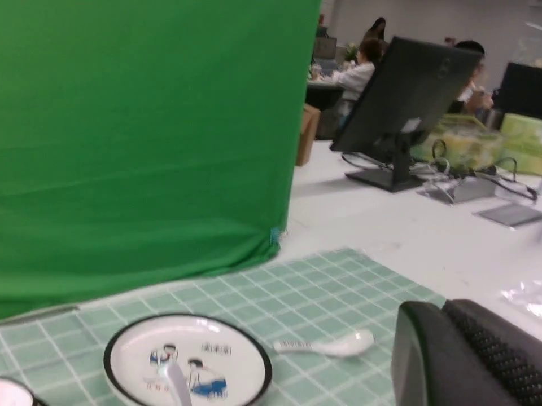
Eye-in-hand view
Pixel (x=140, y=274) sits 741 millimeters from the camera.
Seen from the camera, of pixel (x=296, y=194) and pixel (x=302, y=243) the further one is pixel (x=296, y=194).
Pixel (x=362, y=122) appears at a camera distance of 1379 millimeters.
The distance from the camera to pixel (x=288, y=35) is 761 millimeters.
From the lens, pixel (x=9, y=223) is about 585 millimeters away.
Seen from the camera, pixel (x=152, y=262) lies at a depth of 751 millimeters.
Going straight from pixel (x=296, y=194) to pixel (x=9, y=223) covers 832 millimeters.
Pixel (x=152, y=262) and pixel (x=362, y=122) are 814 millimeters apart.
